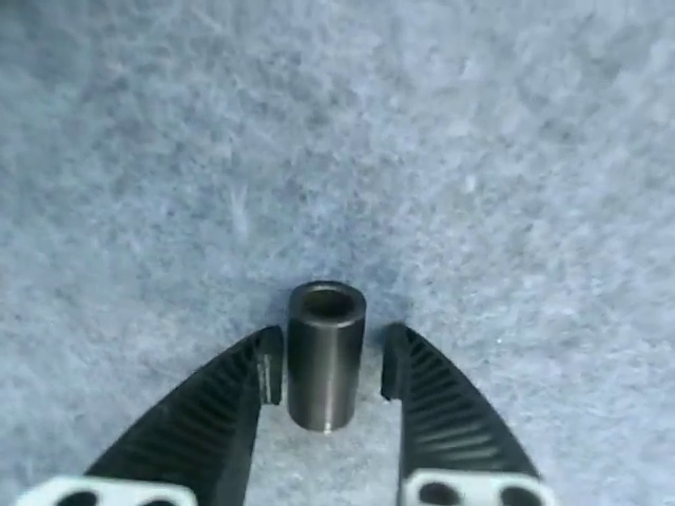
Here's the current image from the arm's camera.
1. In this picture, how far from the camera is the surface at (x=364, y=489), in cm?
15.4 centimeters
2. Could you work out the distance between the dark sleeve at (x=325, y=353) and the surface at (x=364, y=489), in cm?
7.3 centimeters
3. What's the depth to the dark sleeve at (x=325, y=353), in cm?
10.6 centimeters
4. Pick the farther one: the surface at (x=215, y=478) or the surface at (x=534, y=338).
the surface at (x=534, y=338)
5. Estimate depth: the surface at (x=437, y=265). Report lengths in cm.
11.1 centimeters
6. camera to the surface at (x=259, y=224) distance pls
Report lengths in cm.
10.9 centimeters
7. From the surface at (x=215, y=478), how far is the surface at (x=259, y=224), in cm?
5.3 centimeters
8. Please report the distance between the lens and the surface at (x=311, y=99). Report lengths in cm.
9.4 centimeters
